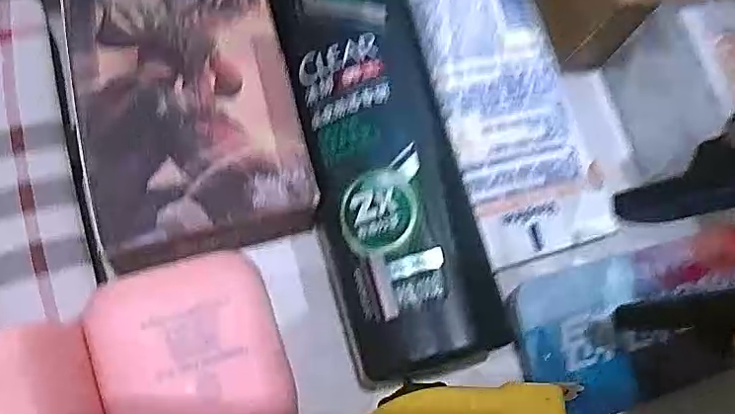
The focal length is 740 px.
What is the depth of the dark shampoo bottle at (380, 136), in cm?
18.6
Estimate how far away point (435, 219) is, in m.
0.172
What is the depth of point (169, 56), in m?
0.170
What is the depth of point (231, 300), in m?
0.147
